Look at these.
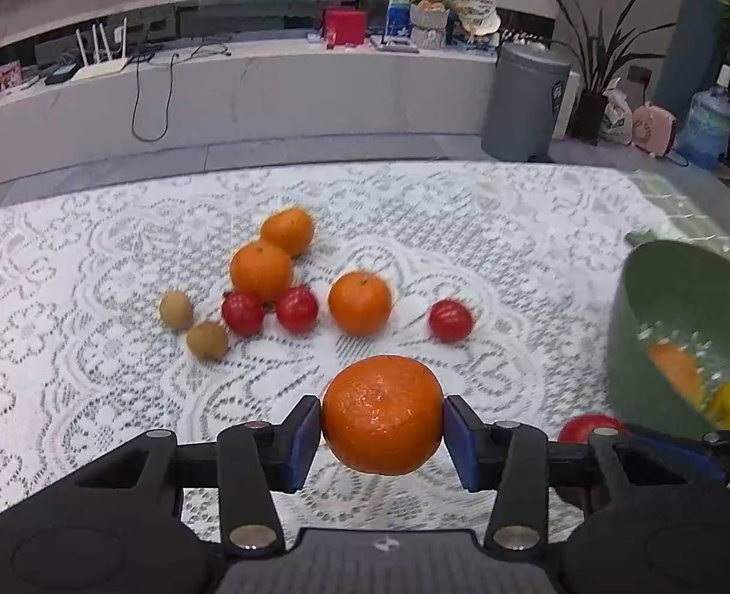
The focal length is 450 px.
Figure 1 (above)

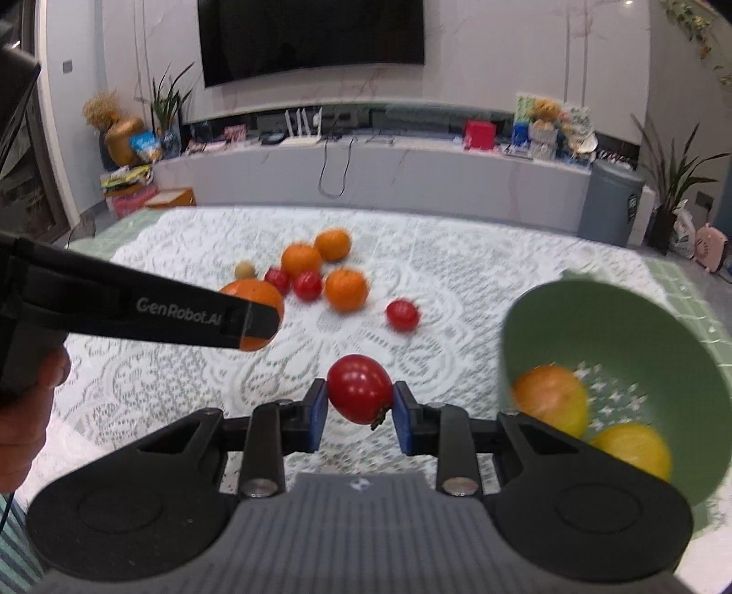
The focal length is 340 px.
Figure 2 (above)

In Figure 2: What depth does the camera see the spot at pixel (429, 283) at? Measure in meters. The depth is 0.384 m.
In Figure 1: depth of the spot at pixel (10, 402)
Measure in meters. The depth is 0.245 m.
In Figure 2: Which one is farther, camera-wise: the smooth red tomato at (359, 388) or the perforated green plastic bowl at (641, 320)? Farther: the perforated green plastic bowl
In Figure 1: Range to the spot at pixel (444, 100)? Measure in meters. Estimated at 1.510 m.
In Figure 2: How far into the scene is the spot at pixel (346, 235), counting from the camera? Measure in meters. 0.413 m, roughly.
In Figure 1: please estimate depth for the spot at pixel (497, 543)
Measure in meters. Looks like 0.059 m.
